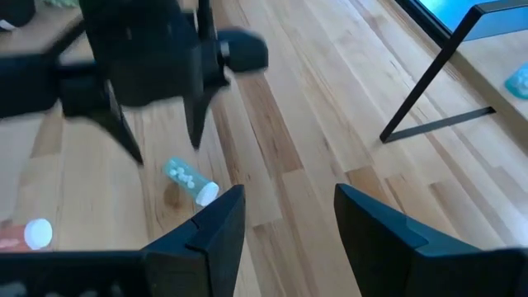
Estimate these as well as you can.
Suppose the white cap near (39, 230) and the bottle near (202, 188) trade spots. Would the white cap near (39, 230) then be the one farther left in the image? No
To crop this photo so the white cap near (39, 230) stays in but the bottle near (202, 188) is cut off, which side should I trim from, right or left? Right
